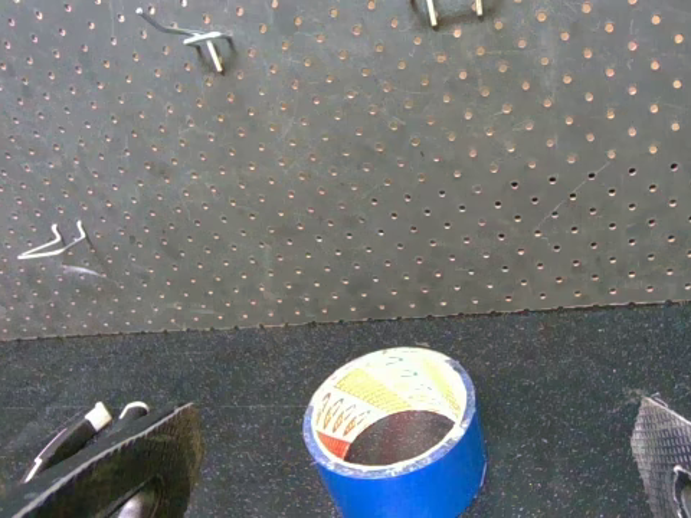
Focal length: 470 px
The blue tape roll stays where it is. Does the pegboard seen at <540, 156> need to be moved left or right to reach it? -> Left
To reach where the pegboard seen at <540, 156> sits, must the blue tape roll move closer to the camera or farther from the camera? -> Farther
Direction in the image for moving the blue tape roll to the pegboard seen at <540, 156>? Answer up or down. -> Up
